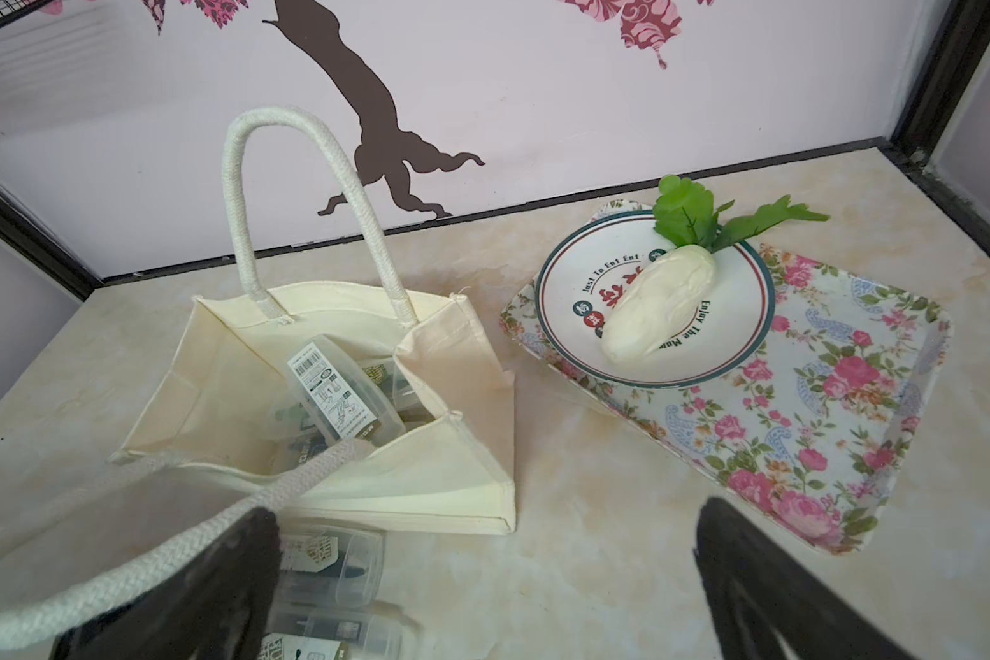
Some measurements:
(1) How much lateral travel brings the tool tip in line with the floral tray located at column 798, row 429? A rough figure will do. Don't use digits.
Solution: right by nine inches
(2) Are my fingertips within 23 inches of the white radish? Return a boolean.
Solution: true
(3) Determine whether the bag located at column 433, row 481 is positioned to the right of the gripper in the frame. Return a boolean.
Solution: false
(4) How far should I advance the hand so its fingertips are level with the bag located at column 433, row 481? A rough figure will do. Don't use digits.
Solution: six inches
